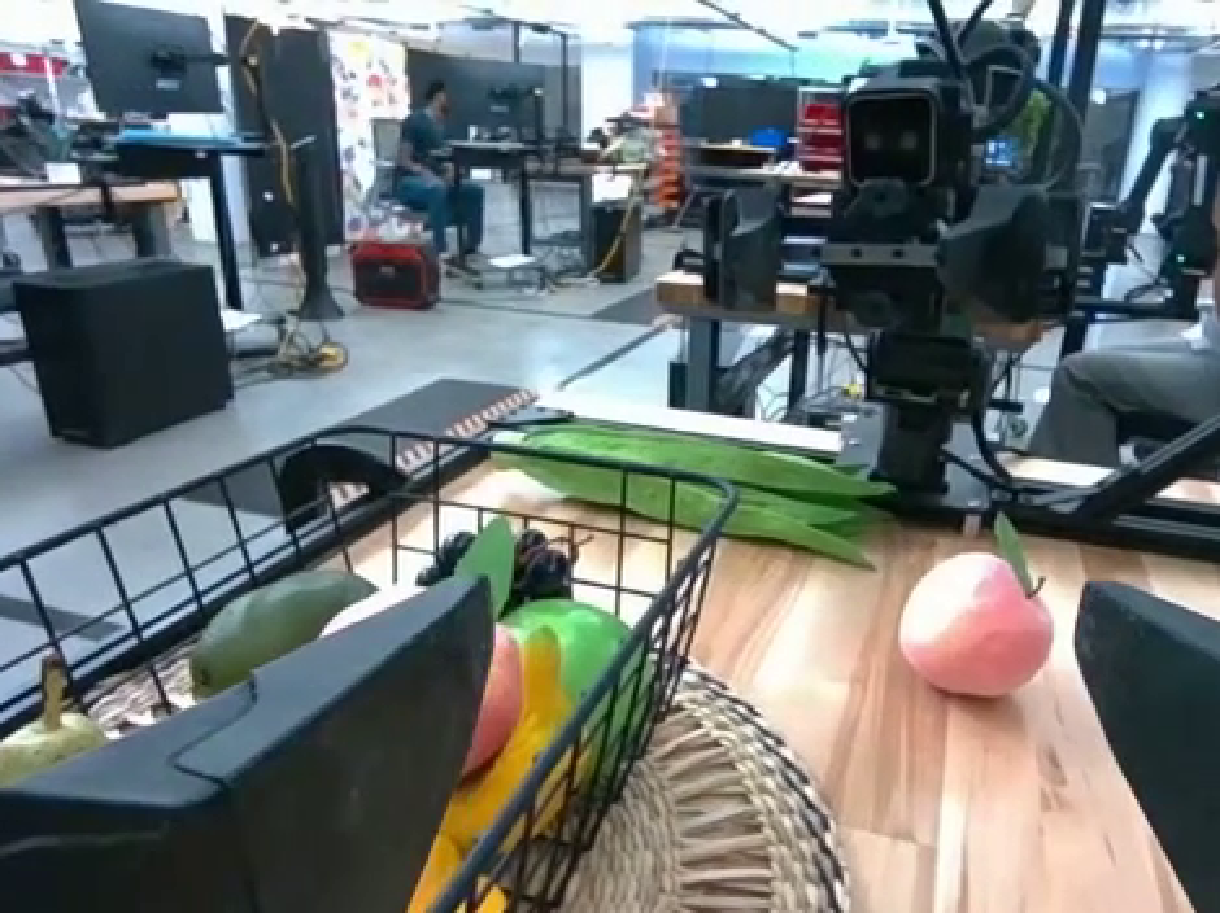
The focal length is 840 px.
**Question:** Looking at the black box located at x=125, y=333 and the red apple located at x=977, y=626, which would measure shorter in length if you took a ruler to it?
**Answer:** red apple

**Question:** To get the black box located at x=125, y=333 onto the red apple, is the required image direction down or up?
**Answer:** down

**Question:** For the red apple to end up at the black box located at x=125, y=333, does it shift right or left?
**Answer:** left

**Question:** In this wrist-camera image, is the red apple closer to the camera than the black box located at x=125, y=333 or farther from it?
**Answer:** closer

